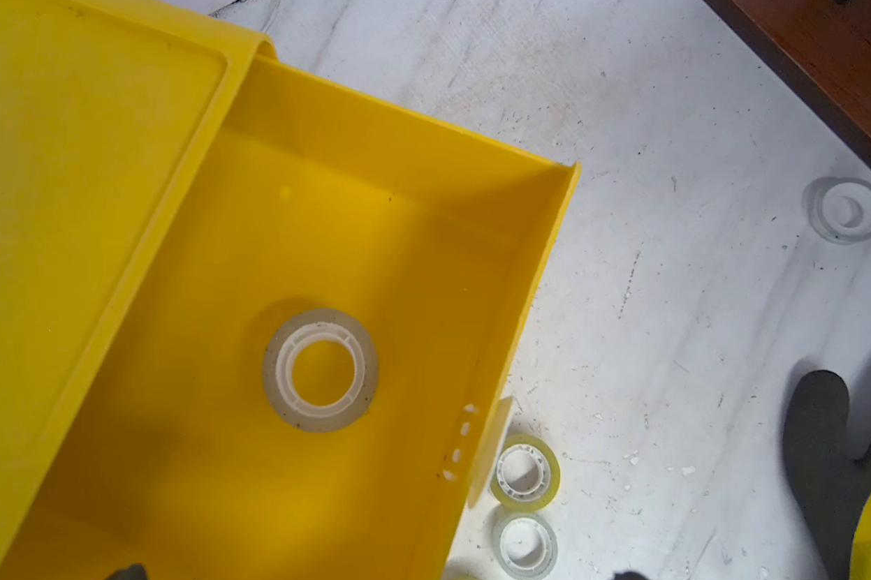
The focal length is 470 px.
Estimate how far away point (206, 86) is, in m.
0.155
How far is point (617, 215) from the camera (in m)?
0.372
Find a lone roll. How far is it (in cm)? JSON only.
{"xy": [844, 209], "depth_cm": 36.1}
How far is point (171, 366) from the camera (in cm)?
20.3
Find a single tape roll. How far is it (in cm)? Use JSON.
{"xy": [321, 371], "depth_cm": 19.8}
